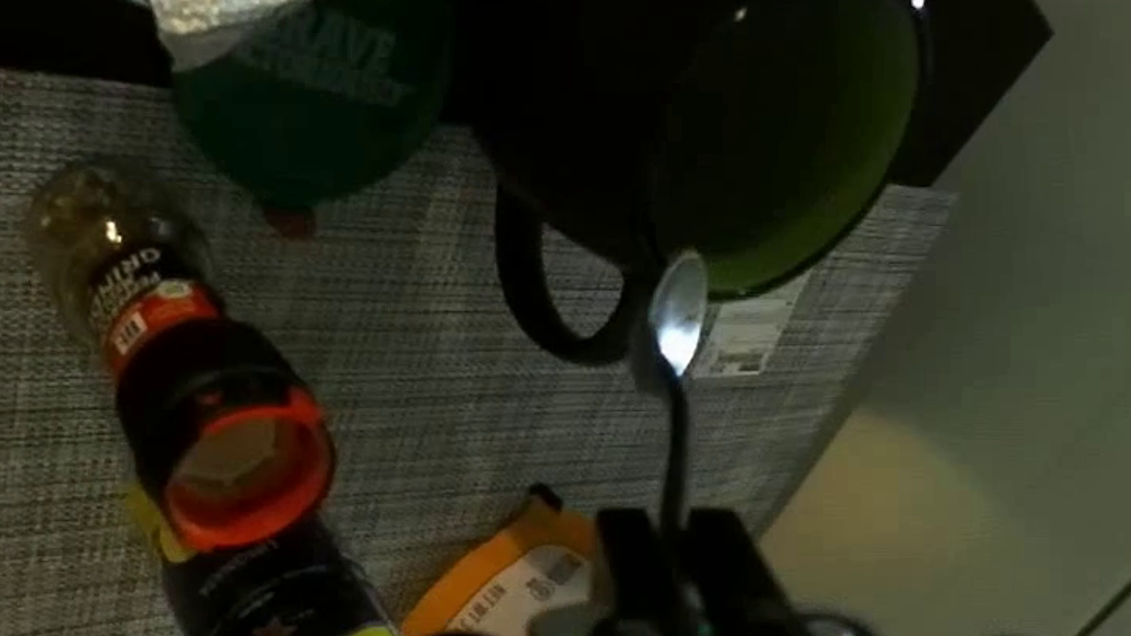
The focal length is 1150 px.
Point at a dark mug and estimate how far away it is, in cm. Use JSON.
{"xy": [693, 33], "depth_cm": 25.4}
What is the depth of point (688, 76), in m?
0.253
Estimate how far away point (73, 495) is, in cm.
37.6
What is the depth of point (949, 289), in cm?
59.4
